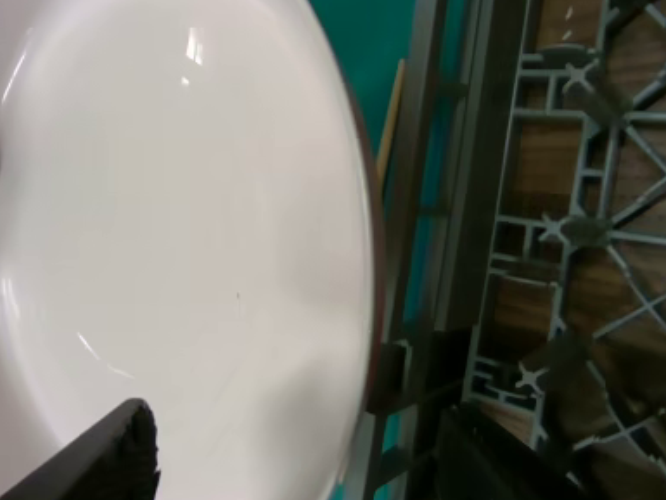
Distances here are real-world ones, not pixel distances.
What is the direct line distance between the point at (595,269) and the point at (462,333)?
6.9 centimeters

how far away is the point at (405,225) from the camera in this shot
21.8 centimeters

distance camera the point at (142,87)
14.5 centimeters

Which is nearer to the camera, would you say: the point at (462,333) or the point at (71,448)?
the point at (71,448)

In the actual world, the point at (71,448) is how far from the point at (213,142)?
8.1 centimeters

From this vantage point, how far off is the point at (213,142)?
13.3 centimeters

does the point at (377,499) sit further than 40 centimeters away from the lens
no

Could you estimate how far the point at (595,269) is from the camera?
26.7 centimeters

